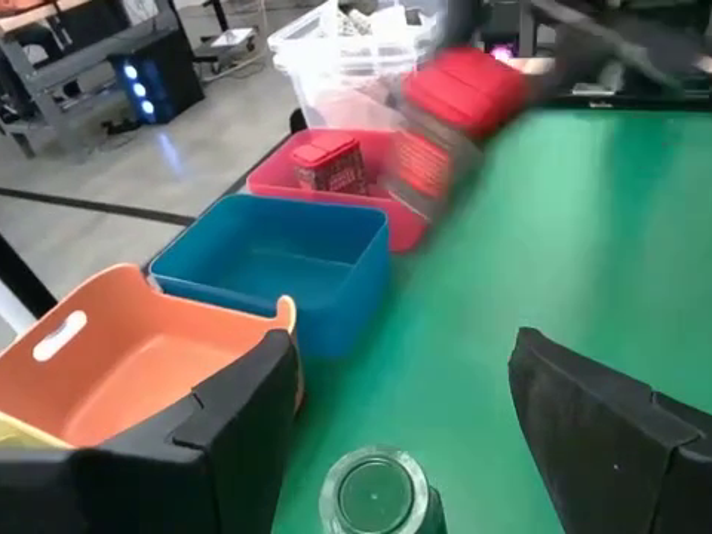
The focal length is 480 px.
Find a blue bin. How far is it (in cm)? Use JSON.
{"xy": [266, 249], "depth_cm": 52.5}
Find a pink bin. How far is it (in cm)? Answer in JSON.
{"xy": [272, 180], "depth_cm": 52.4}
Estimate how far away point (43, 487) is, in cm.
3.5
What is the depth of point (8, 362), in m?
0.349
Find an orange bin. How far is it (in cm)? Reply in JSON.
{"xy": [113, 356], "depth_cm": 41.6}
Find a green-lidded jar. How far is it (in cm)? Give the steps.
Location: (380, 499)
Opposite edges: (322, 490), (435, 490)
Apparent size = 435 − 322 = 113 px
Real size ≈ 4.7 cm
Distance = focal length × real size ÷ apparent size = 480 × 4.7 ÷ 113 = 20.0 cm
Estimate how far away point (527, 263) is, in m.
0.441
